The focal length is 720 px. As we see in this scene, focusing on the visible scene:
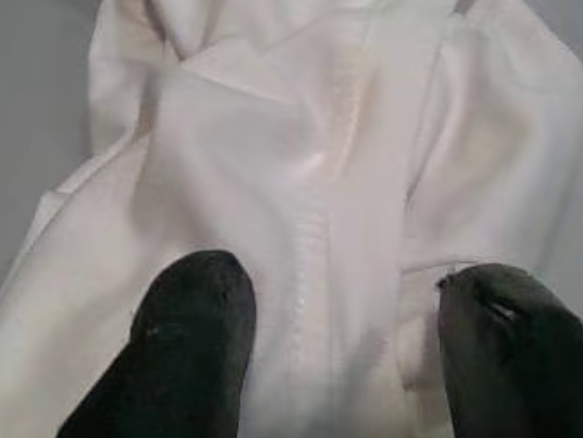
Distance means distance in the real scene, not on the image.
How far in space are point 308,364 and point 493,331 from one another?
31mm

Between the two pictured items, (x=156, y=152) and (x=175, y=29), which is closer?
(x=156, y=152)

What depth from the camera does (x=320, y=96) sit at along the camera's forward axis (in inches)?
6.31

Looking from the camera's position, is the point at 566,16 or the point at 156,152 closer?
the point at 156,152

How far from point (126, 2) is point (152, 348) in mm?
250

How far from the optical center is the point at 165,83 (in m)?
0.153

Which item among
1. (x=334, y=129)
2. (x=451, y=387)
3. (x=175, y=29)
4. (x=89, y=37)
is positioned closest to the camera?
(x=451, y=387)

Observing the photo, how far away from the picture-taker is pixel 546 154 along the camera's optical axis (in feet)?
0.491

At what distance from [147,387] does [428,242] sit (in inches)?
3.04

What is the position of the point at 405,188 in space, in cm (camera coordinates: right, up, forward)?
(2.2, 0.6, 13.9)

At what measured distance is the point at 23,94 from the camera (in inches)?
11.39

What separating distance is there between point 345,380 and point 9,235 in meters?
0.156

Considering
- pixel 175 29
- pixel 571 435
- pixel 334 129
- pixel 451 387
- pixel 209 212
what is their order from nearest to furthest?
pixel 571 435 < pixel 451 387 < pixel 209 212 < pixel 334 129 < pixel 175 29

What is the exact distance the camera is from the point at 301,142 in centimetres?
14.6

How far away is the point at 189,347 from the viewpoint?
0.244 ft

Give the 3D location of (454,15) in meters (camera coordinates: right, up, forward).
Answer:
(0.042, 0.053, 0.189)

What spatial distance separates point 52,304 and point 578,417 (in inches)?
3.76

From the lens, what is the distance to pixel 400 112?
0.502ft

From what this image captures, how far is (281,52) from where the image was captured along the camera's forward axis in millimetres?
174

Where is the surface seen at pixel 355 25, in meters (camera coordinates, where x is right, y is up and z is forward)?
(0.015, 0.046, 0.172)

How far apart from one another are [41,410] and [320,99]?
0.086 m

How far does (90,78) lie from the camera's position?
267 mm

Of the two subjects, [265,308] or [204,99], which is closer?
[265,308]
